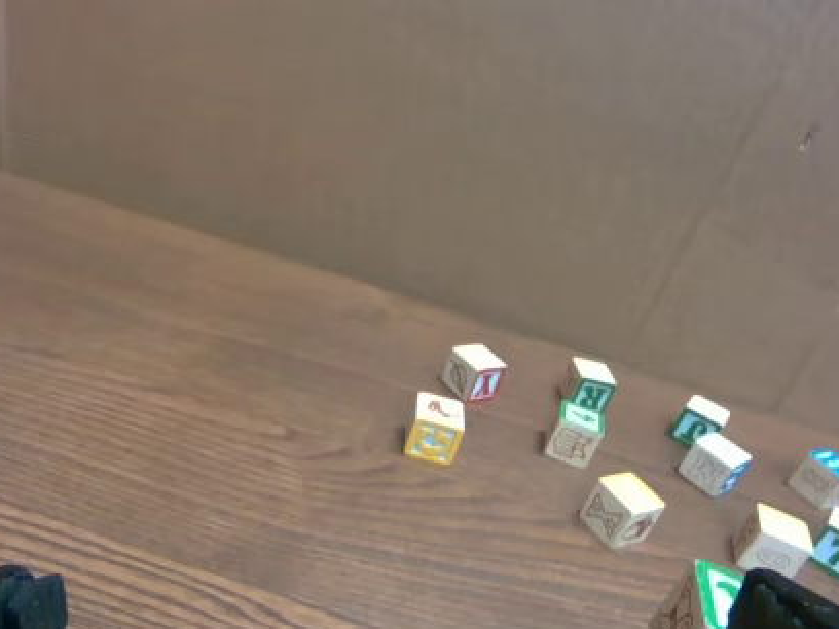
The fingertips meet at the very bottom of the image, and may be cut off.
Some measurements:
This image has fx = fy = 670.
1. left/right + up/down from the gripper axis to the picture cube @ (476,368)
Right: 7.4 cm; down: 13.5 cm
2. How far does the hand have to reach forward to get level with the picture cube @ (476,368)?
About 35.6 cm
